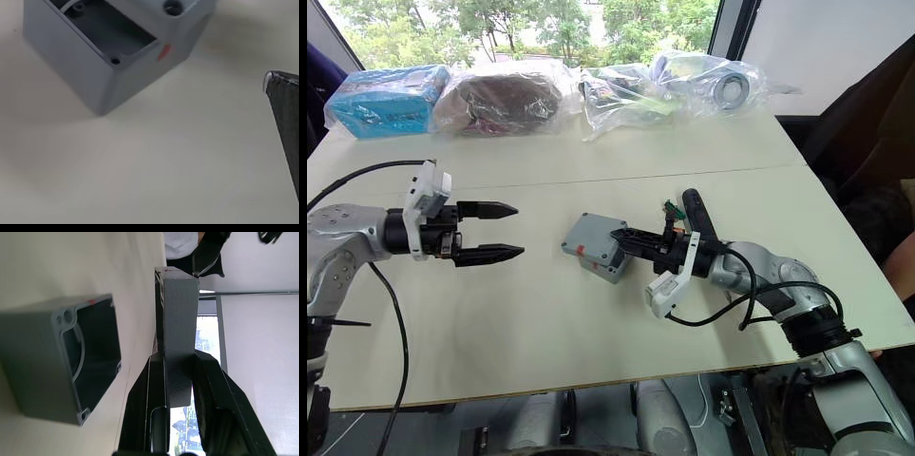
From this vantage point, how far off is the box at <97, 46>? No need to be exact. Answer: 21 centimeters
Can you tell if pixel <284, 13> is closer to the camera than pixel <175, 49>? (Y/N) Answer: N
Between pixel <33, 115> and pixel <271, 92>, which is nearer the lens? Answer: pixel <271, 92>
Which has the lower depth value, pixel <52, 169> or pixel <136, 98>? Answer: pixel <52, 169>
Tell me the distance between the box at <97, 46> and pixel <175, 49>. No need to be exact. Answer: 5 centimeters
